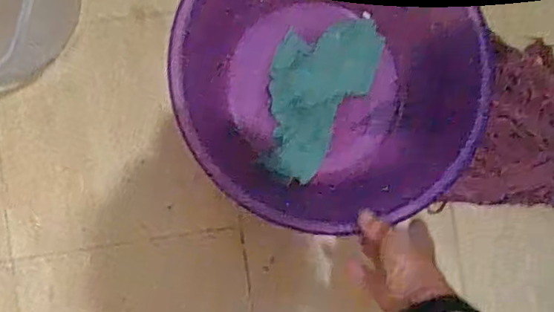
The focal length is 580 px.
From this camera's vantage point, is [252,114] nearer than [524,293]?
Yes

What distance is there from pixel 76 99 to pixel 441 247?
55.2 cm

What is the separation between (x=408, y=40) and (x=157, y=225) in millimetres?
427

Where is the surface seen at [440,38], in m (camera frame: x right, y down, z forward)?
(0.224, -0.161, 0.791)

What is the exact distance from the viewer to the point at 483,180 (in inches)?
31.89

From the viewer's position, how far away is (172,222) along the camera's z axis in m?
0.781

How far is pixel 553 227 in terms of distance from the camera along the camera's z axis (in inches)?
33.86

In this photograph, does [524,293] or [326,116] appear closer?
[326,116]

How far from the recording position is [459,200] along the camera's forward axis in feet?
2.691

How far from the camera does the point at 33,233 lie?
2.475ft

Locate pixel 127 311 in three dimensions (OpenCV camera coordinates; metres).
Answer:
(-0.200, 0.208, 0.771)

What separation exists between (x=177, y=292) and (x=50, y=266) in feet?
0.556

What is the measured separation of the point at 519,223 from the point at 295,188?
0.350 m

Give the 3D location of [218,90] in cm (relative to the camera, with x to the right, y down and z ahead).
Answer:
(-7.8, -8.7, 76.9)

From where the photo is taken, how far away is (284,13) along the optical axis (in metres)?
0.762

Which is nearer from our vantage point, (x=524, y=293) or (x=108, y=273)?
(x=108, y=273)

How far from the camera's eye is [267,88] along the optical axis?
780mm

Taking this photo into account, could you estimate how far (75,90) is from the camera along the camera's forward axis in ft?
2.501

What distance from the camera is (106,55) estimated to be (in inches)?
29.99

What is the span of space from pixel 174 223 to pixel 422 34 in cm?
42.6

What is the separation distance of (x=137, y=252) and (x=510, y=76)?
0.564m
